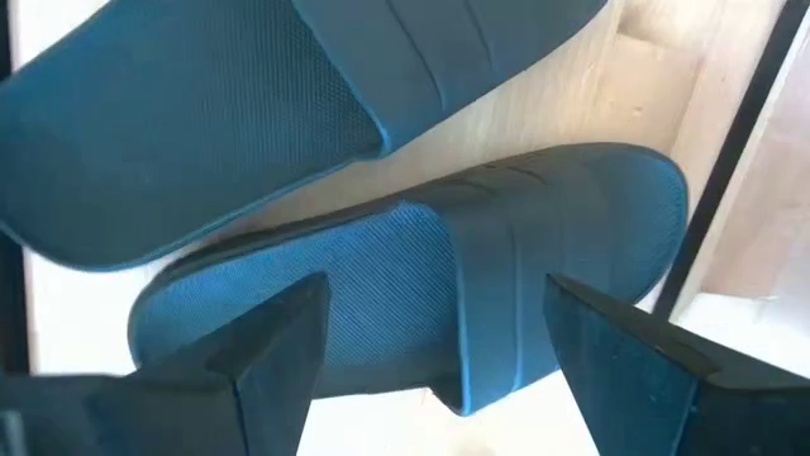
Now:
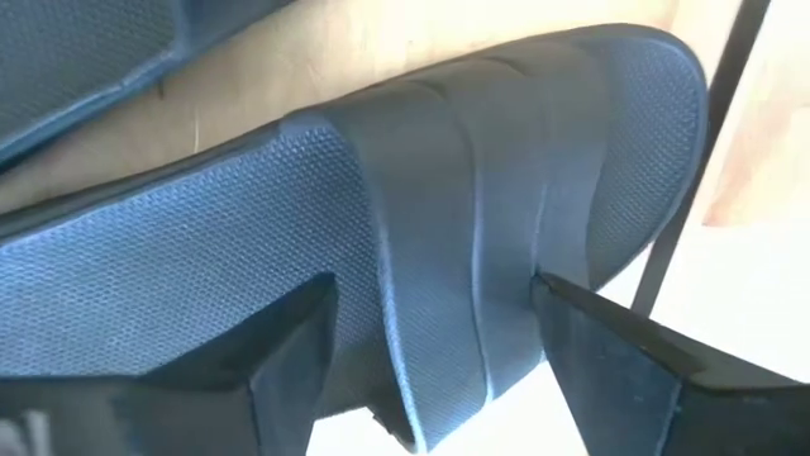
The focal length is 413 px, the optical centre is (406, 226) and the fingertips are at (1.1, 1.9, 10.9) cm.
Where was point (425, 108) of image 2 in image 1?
[485, 203]
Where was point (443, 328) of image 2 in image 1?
[495, 339]
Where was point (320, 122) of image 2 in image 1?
[423, 205]
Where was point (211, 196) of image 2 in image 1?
[353, 240]
